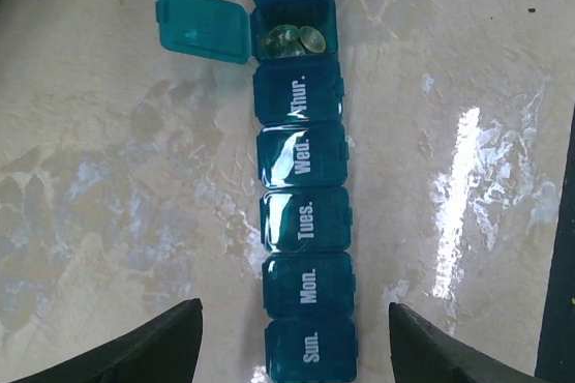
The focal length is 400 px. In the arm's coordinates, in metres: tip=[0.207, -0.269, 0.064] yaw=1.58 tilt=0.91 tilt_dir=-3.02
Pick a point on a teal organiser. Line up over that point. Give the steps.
Teal organiser: at (288, 32)
Going straight down, the gripper lands at: (306, 307)
Offset right in the image ~ -0.011 m
Offset up in the image ~ 0.130 m
Image right, in the arm's axes = (cos(yaw), sin(yaw)) = (cos(1.58), sin(1.58)) = (-0.009, 1.000)
Image up, in the arm's axes = (-sin(yaw), cos(yaw)) = (-1.000, -0.009)
Move = offset right * image right + offset up * image up = -0.011 * (-0.009, 1.000) + 0.130 * (-1.000, -0.009) = (-0.130, -0.012) m
Target = tip + move = (0.207, -0.269) + (-0.130, -0.012) = (0.077, -0.281) m
Distance to move = sqrt((-0.130)**2 + (-0.012)**2) = 0.131 m
Lined up to begin with (within 0.02 m)? 0.131 >= 0.02, so no
